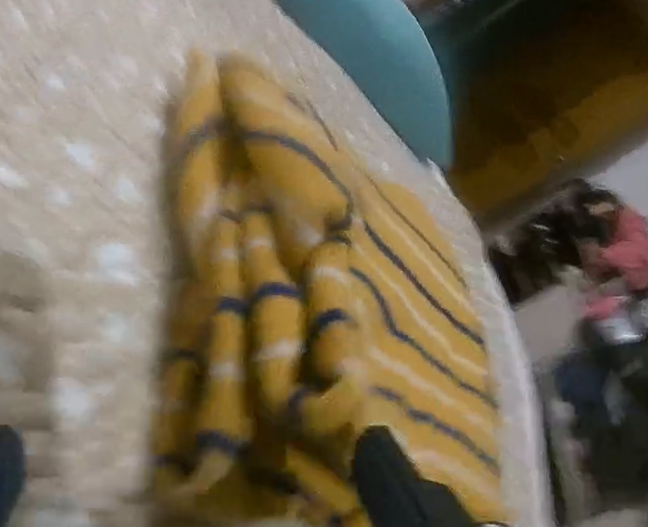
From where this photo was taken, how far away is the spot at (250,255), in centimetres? Depth: 15.9cm.
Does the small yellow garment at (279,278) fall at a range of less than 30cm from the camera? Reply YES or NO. YES.
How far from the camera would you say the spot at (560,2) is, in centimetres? Close to 288.2cm.
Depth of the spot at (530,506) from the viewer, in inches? 19.3in or so.
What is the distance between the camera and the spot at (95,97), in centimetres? Around 20.0cm.
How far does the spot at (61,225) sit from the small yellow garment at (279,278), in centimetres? About 7.4cm apart.
